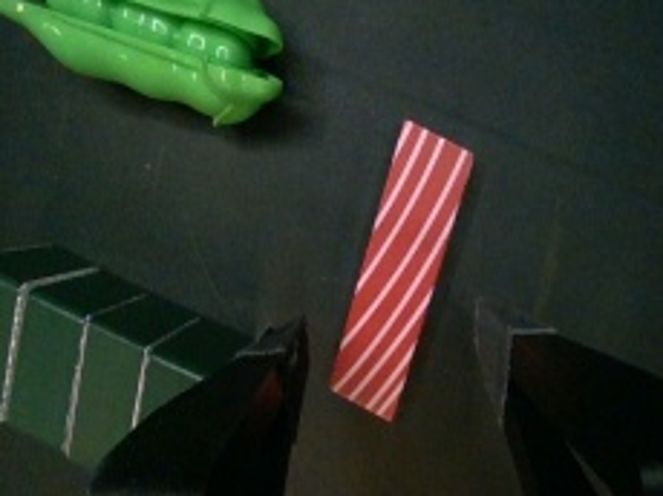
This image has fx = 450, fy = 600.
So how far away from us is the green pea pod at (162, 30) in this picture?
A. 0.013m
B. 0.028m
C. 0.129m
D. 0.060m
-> C.
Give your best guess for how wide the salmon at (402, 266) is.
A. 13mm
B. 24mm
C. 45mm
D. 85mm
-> B.
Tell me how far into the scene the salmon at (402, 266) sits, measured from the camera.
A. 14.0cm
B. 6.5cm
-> A.
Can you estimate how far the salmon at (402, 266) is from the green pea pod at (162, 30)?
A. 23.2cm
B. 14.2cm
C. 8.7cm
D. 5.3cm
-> C.
